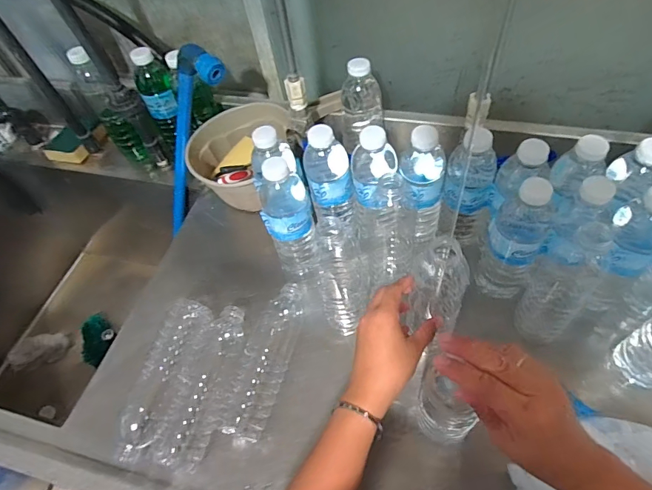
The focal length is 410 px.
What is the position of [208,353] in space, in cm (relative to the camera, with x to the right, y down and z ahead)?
(-15.9, 14.8, 56.6)

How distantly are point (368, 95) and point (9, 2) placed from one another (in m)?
0.635

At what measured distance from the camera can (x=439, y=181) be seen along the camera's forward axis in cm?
53.3

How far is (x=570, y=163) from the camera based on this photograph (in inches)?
18.57

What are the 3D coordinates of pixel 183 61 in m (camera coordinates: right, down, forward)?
(-0.195, -0.250, 0.589)

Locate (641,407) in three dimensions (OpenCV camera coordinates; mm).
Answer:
(382, 197, 480)

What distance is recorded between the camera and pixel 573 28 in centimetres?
61.5

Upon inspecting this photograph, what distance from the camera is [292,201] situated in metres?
0.530

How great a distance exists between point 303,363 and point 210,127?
43.0 cm

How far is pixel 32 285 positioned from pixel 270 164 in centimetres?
93.1

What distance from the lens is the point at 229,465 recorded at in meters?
0.511

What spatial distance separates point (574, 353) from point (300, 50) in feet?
2.109

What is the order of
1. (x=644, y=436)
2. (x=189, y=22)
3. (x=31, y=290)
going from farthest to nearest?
(x=31, y=290)
(x=189, y=22)
(x=644, y=436)

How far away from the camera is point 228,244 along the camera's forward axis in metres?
0.795

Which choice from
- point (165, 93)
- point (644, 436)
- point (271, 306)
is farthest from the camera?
point (165, 93)

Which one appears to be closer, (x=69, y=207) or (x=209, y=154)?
(x=209, y=154)

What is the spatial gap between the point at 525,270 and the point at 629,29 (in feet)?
1.308

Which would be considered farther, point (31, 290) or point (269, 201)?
point (31, 290)

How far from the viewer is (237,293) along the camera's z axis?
0.689 meters

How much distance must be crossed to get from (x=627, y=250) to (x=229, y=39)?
74.4 cm

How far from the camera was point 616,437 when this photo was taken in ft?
1.406

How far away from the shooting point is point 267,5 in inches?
26.94

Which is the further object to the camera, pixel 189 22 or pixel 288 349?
pixel 189 22
